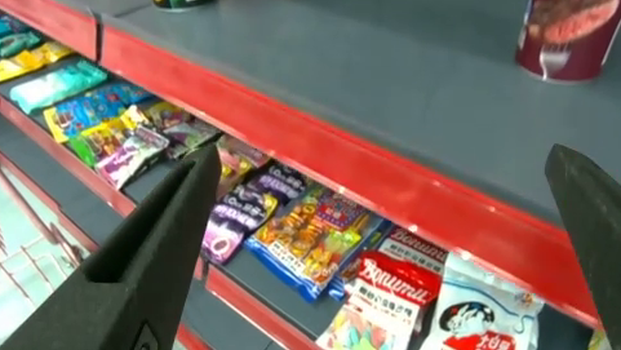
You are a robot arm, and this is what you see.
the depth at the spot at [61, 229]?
150.1 centimeters.
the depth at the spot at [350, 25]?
39.9 centimeters.
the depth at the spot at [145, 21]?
42.1 centimeters.
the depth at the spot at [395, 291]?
59.6 centimeters.
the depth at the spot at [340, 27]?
39.5 centimeters.
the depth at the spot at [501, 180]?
23.3 centimeters.
